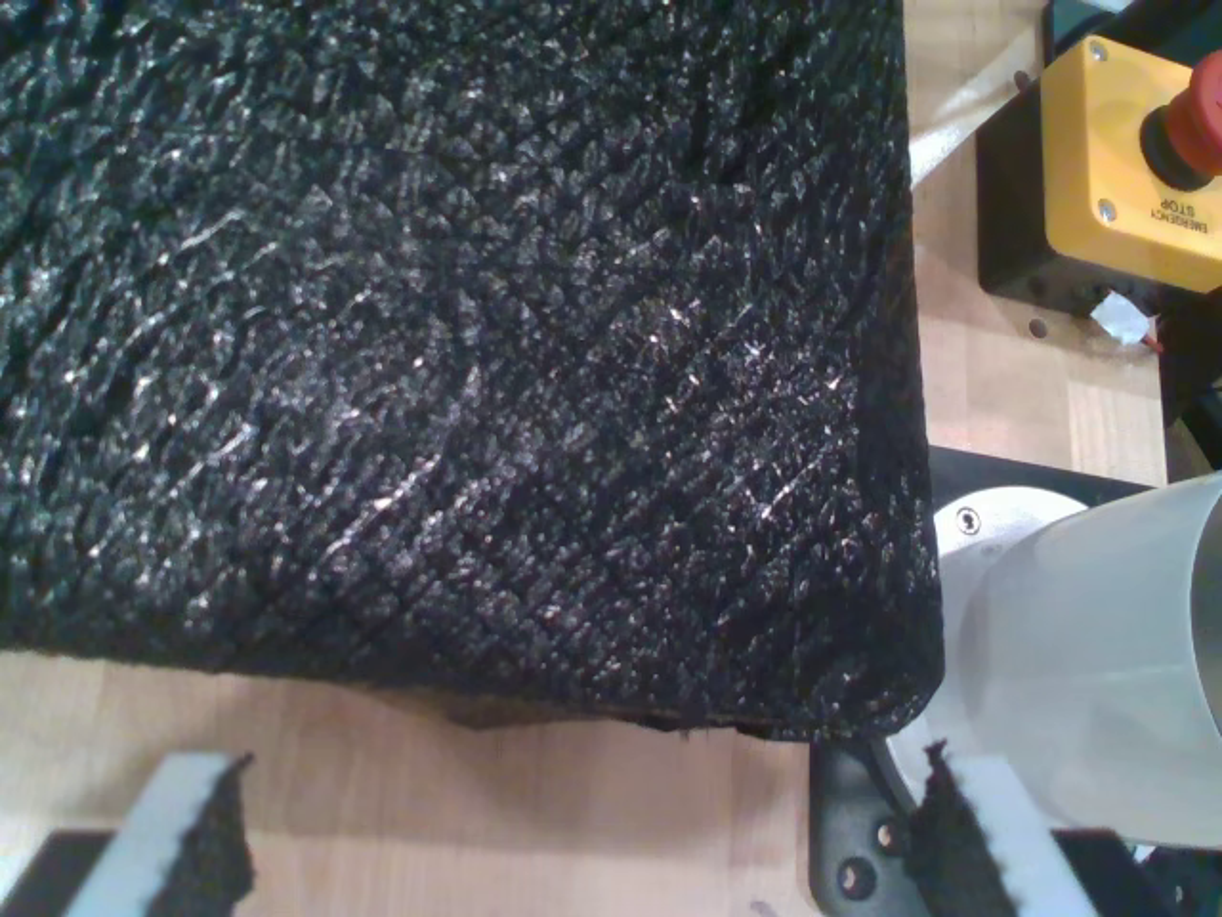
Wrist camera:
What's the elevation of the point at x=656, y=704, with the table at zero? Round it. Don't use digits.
nine centimetres
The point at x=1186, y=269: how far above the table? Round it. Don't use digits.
five centimetres
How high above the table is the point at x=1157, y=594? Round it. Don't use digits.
ten centimetres
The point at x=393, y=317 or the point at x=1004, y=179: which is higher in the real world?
the point at x=393, y=317
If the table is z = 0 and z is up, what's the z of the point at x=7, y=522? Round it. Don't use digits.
ten centimetres
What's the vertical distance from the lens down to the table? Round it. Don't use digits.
thirty-one centimetres
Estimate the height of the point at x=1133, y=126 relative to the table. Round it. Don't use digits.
six centimetres
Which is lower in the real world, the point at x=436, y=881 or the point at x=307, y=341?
the point at x=436, y=881
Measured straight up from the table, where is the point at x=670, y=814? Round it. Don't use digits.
zero centimetres
